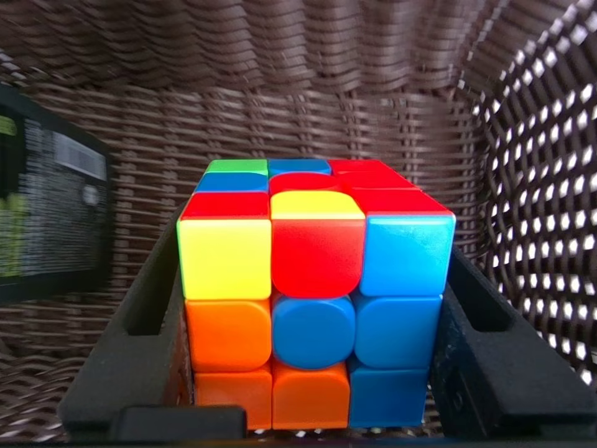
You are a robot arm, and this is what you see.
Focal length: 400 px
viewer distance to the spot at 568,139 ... 14.7cm
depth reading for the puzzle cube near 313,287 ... 9.2cm
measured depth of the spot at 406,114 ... 18.8cm
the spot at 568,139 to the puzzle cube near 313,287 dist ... 11.5cm
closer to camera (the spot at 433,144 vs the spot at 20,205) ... The spot at 20,205
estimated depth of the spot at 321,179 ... 11.4cm
